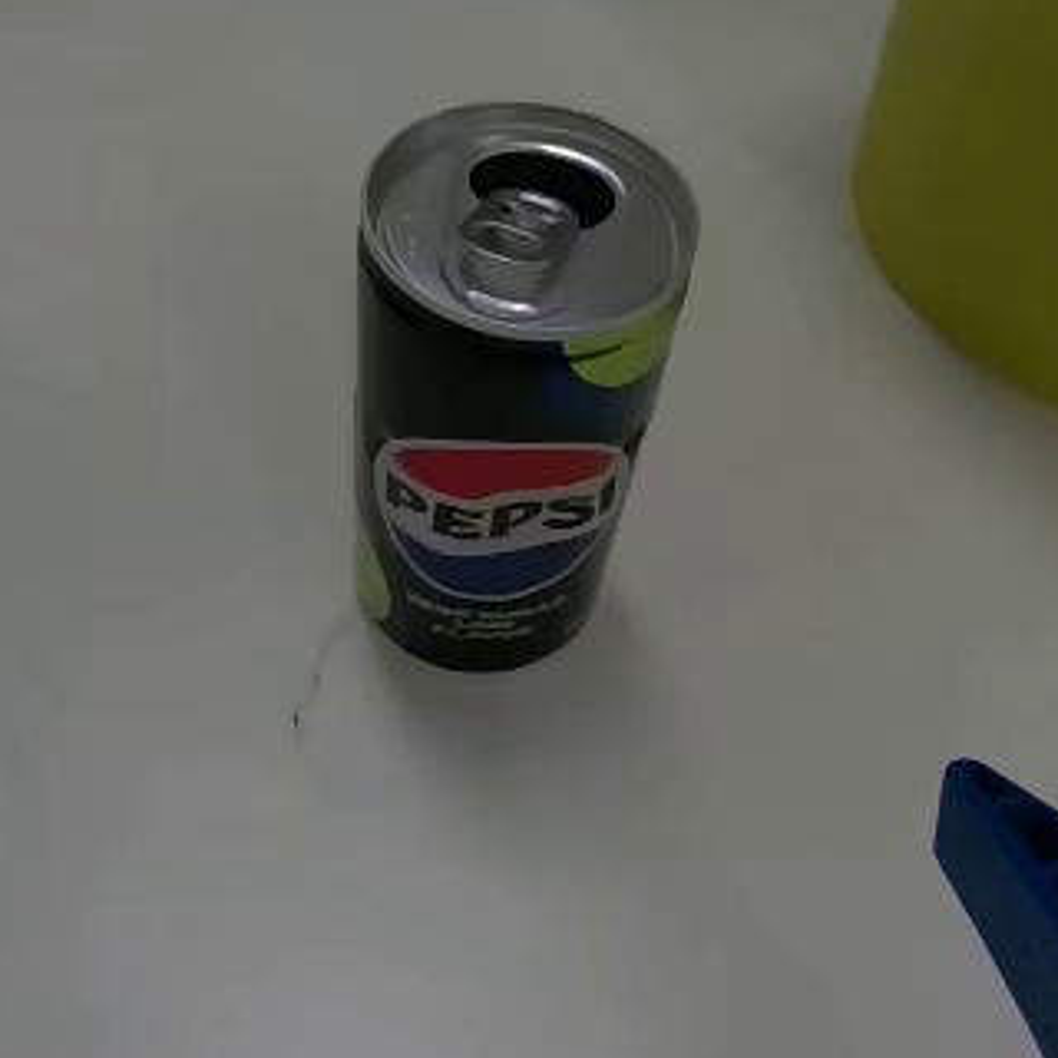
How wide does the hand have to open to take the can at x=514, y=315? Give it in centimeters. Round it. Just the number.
5
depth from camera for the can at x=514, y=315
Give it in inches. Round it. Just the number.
7
